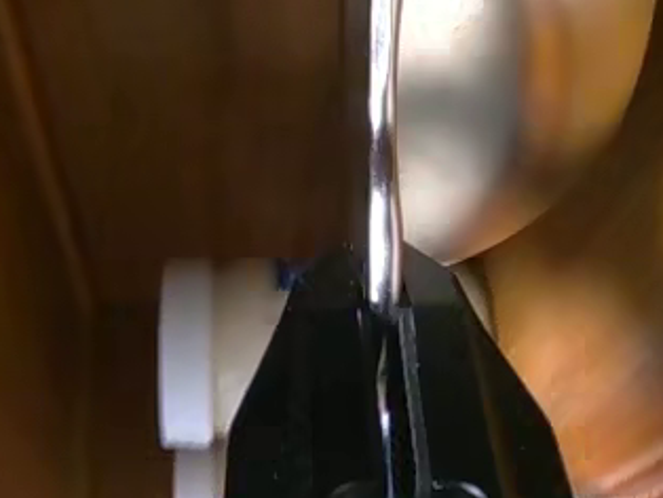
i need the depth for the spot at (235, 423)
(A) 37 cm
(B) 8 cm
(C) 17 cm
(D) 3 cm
(B)
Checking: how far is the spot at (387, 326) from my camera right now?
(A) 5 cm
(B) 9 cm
(B)
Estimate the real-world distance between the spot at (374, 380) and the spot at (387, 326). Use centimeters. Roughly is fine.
1 cm
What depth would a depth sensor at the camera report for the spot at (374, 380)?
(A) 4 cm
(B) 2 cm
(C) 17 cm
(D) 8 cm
(D)
